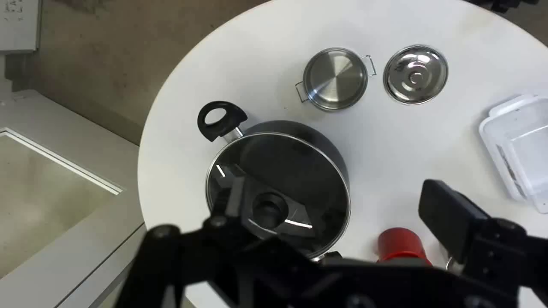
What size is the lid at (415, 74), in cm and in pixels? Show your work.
Physical span ≈ 9.2 cm
Edge pixels: (415, 45), (415, 104)
Apparent span = 104 - 45 = 59 px
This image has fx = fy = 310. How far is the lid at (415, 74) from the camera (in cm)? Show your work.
Distance = focal length × physical span / apparent span = 310 × 9.2 / 59 = 48.3 cm
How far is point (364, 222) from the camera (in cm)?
62.6
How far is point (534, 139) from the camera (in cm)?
48.0
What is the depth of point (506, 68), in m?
0.466
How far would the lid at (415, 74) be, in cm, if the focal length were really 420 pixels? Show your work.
Distance = focal length × physical span / apparent span = 420 × 9.2 / 59 = 65.5 cm
